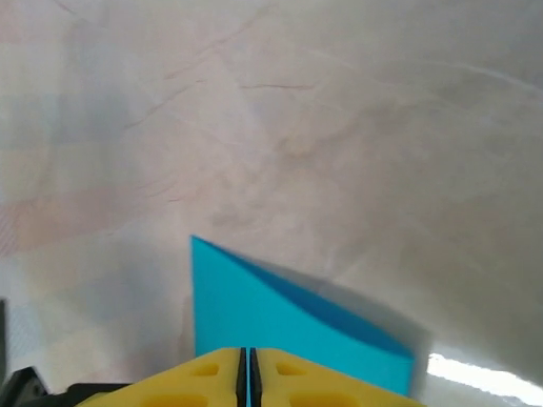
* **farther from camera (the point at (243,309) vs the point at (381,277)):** The point at (243,309).
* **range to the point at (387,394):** 7 centimetres.
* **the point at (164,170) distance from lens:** 16 centimetres.
